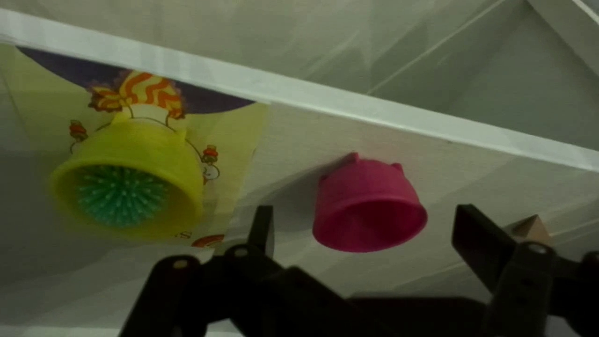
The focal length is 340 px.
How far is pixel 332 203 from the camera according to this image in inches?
6.63

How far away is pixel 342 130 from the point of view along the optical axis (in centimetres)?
16.7

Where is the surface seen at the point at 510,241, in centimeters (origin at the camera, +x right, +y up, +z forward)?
(7.6, -2.6, 12.6)

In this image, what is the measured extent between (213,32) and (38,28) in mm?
317

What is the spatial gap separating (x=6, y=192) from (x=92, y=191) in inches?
3.78

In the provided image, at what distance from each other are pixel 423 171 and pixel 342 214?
5.3cm

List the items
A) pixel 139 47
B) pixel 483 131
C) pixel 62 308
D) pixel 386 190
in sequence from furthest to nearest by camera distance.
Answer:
pixel 62 308 → pixel 483 131 → pixel 386 190 → pixel 139 47

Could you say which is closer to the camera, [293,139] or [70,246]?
[293,139]

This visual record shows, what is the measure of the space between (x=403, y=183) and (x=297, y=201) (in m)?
0.069

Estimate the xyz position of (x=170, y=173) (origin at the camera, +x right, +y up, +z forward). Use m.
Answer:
(-0.051, -0.001, 0.133)

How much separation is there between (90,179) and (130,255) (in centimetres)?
14.4

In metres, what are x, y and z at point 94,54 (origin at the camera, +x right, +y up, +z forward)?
(-0.078, 0.044, 0.129)

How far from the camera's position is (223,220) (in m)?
0.224

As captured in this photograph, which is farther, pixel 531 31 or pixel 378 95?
pixel 378 95

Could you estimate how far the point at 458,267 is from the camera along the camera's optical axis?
31.8 centimetres

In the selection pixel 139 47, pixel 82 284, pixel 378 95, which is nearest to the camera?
pixel 139 47

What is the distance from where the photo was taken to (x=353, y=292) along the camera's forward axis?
355mm

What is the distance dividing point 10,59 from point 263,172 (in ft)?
0.375

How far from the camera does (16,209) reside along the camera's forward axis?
20.8 cm

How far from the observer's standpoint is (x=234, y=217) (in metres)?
0.224

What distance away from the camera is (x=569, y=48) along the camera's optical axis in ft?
1.168

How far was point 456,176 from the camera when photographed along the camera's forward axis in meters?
0.204

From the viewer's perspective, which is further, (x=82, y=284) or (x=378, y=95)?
(x=378, y=95)
